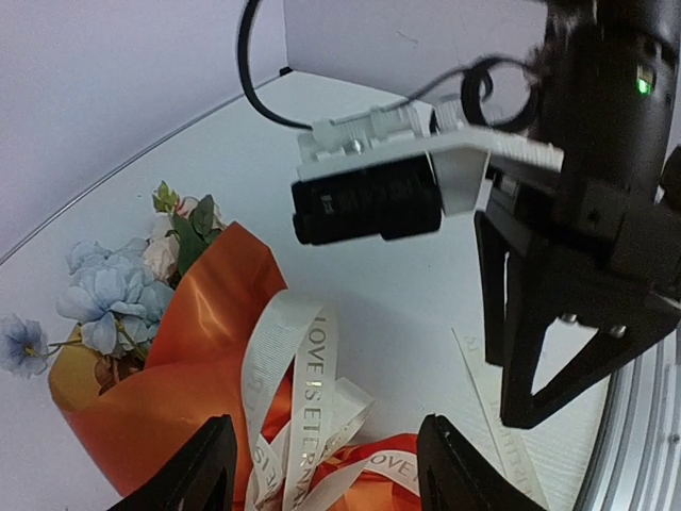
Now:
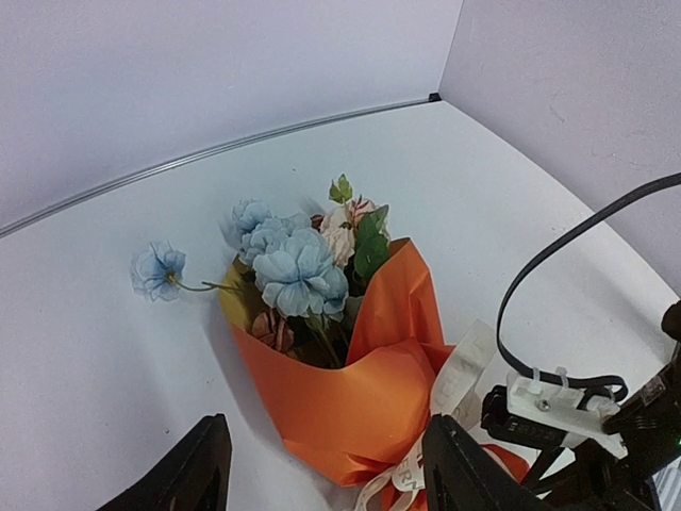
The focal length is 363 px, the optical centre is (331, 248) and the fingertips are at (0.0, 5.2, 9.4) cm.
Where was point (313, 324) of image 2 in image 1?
[140, 354]
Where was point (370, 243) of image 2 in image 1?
[189, 242]
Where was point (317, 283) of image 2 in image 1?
[120, 309]
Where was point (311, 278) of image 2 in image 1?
[112, 305]
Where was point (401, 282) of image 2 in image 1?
[230, 274]
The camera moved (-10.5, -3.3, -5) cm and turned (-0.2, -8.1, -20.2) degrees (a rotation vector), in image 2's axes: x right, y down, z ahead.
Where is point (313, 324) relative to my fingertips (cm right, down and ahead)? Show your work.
Match in image 1: (140, 354)
Lens distortion: too large to triangulate
Estimated depth ≈ 29.6 cm
Right of the camera = (x − centre x) × depth ÷ focal length = (313 − 331) × 29.6 ÷ 363 = -1.5 cm
Down from the camera = (y − centre y) × depth ÷ focal length = (324 − 248) × 29.6 ÷ 363 = 6.2 cm
Offset = (right, down, depth) − fingertips = (-1.5, 6.2, 29.6) − (0.0, 5.2, 9.4) = (-1.5, 1.0, 20.2) cm
If I closed now, would that point be between the fingertips? no
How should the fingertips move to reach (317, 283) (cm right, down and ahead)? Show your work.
Match in image 1: (120, 309)
Lens distortion: too large to triangulate
Estimated depth ≈ 28.3 cm
Right of the camera = (x − centre x) × depth ÷ focal length = (317 − 331) × 28.3 ÷ 363 = -1.1 cm
Down from the camera = (y − centre y) × depth ÷ focal length = (283 − 248) × 28.3 ÷ 363 = 2.7 cm
Offset = (right, down, depth) − fingertips = (-1.1, 2.7, 28.3) − (0.0, 5.2, 9.4) = (-1.1, -2.5, 18.9) cm
If I closed now, would that point be between the fingertips? no
